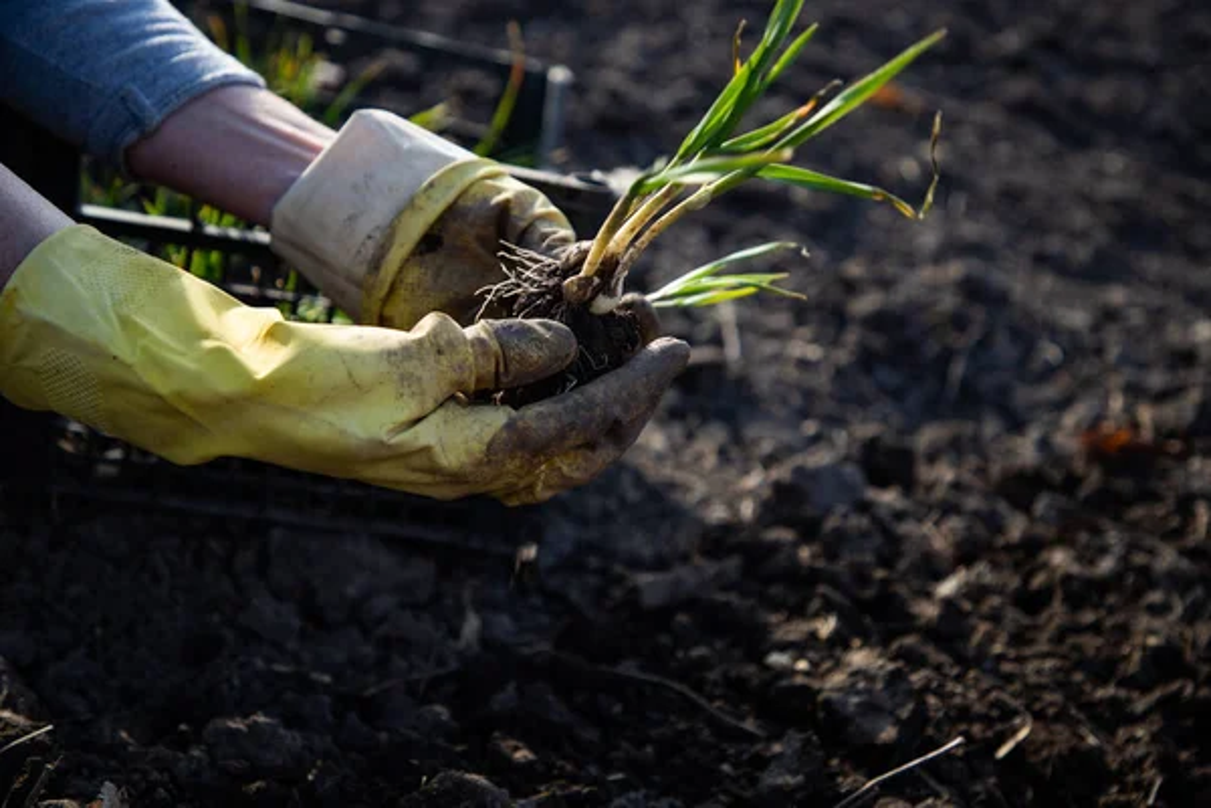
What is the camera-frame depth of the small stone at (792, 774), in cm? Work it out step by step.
Opposite edges: (808, 733), (763, 807)
Physical size parallel to the image plane ≈ 3.8 cm
Apparent size = √((808 - 763)² + (807 - 733)²) = 87 px
Focal length ≈ 3610 px
Distance = focal length × physical size / apparent size = 3610 × 3.8 / 87 = 157.7 cm
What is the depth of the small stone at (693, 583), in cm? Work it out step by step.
Opposite edges: (636, 593), (740, 572)
Physical size parallel to the image plane ≈ 5.0 cm
Apparent size = √((740 - 636)² + (593 - 572)²) = 106 px
Distance = focal length × physical size / apparent size = 3610 × 5.0 / 106 = 170.3 cm
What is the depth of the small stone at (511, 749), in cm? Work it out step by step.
Opposite edges: (493, 734), (534, 763)
Physical size parallel to the image plane ≈ 2.2 cm
Apparent size = √((534 - 493)² + (763 - 734)²) = 50 px
Distance = focal length × physical size / apparent size = 3610 × 2.2 / 50 = 158.8 cm
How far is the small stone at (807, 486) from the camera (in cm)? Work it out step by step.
Opposite edges: (762, 499), (866, 484)
Physical size parallel to the image plane ≈ 5.2 cm
Apparent size = √((866 - 762)² + (499 - 484)²) = 105 px
Distance = focal length × physical size / apparent size = 3610 × 5.2 / 105 = 178.8 cm
